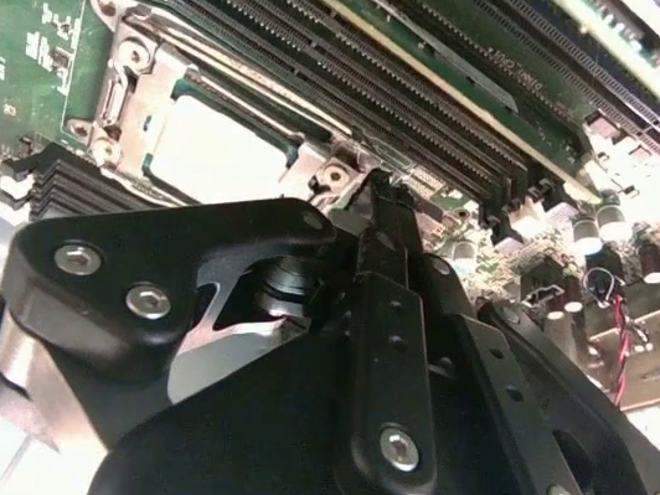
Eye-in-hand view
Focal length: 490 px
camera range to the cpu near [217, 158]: 16.2 centimeters
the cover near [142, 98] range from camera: 15.2 centimeters
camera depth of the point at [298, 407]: 7.1 centimeters
